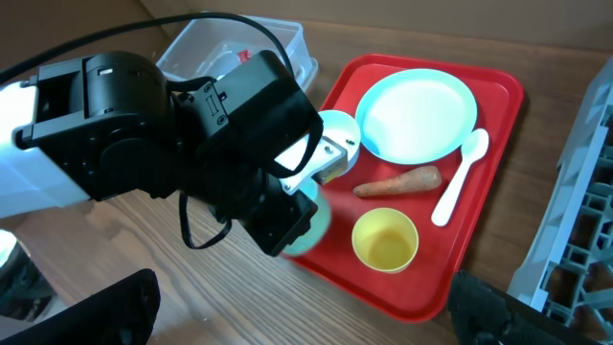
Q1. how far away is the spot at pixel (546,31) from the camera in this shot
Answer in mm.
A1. Roughly 477 mm.

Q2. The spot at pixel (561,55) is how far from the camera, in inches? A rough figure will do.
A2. Roughly 19 in.

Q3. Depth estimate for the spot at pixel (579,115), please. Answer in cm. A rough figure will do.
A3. Roughly 42 cm.

